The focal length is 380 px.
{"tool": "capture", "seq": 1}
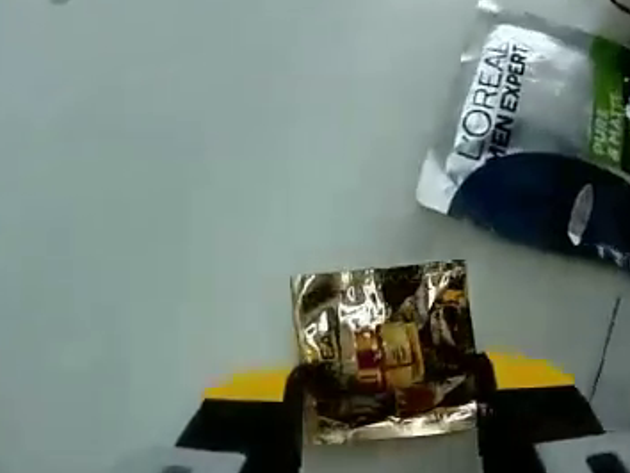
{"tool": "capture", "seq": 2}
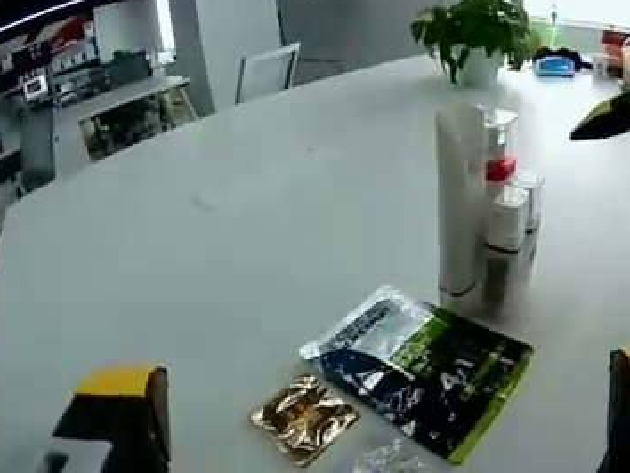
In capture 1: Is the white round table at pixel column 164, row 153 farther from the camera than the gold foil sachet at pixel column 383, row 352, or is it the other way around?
white round table
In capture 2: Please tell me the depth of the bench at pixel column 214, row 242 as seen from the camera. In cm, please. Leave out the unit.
49.0
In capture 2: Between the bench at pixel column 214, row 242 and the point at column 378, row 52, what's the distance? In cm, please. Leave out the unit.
284.3
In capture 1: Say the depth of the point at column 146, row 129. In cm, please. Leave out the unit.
17.0
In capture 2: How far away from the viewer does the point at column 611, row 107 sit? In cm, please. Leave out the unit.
22.3
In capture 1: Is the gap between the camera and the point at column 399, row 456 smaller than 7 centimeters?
no
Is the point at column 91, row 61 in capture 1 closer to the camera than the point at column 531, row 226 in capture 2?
yes
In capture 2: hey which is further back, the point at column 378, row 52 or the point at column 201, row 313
point at column 378, row 52
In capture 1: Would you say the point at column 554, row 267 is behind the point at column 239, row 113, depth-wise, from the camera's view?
no
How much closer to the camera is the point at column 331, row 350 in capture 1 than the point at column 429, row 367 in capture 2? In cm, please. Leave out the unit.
15.3
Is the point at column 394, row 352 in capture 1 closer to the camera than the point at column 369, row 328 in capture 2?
yes
